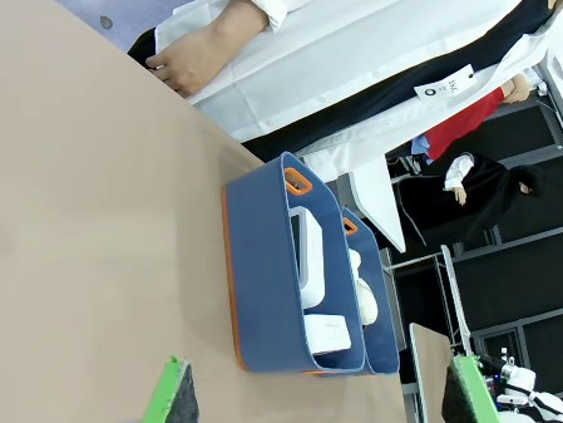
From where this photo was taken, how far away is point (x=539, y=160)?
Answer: 462.3 cm
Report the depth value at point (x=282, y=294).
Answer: 49.2 cm
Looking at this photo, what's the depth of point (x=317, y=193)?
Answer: 70.4 cm
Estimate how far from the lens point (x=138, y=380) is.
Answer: 36.3 cm
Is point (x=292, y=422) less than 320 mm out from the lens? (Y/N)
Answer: N
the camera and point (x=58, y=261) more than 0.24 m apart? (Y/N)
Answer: Y
